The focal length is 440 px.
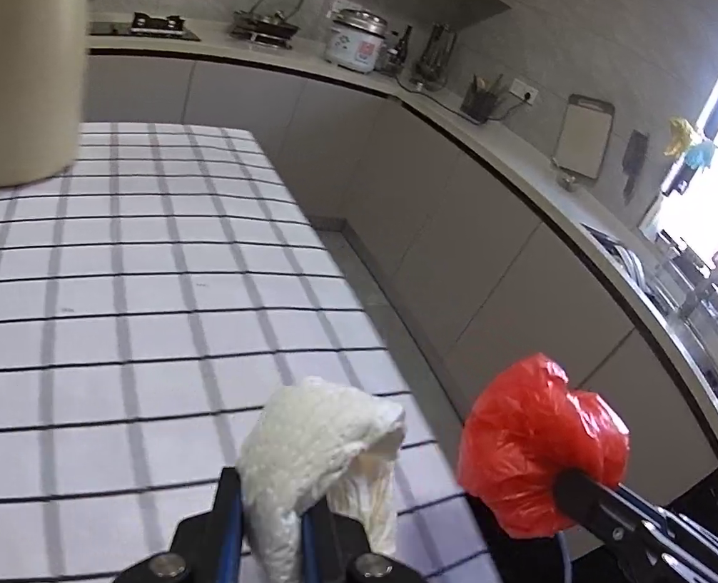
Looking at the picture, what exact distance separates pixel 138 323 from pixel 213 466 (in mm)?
102

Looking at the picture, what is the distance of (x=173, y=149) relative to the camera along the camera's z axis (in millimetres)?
428

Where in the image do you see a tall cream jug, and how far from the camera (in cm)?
[20, 48], 22.3 cm

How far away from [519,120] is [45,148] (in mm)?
2060

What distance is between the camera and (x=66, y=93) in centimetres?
28.5

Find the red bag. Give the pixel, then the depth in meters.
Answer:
(537,447), 0.148 meters

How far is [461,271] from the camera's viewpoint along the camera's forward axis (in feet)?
5.079

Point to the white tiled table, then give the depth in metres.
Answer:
(65, 325), 0.208 metres

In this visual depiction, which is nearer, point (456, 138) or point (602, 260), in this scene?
point (602, 260)

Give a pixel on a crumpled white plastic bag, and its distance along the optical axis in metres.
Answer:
(315,447), 0.095 metres

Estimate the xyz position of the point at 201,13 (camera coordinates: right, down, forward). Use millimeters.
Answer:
(-628, -1338, 1640)

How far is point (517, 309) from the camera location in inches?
52.59

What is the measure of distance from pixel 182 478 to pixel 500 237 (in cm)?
136.6

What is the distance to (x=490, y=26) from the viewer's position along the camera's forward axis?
6.427 ft

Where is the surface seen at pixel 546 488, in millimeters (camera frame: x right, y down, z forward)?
(77, 71, 146)

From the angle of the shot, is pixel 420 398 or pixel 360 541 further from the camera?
pixel 420 398

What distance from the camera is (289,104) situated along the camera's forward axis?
1618 mm

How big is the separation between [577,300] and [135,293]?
1.189 meters

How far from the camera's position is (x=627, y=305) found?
1013 mm

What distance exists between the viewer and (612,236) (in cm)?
138.6

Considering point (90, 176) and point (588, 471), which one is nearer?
point (588, 471)
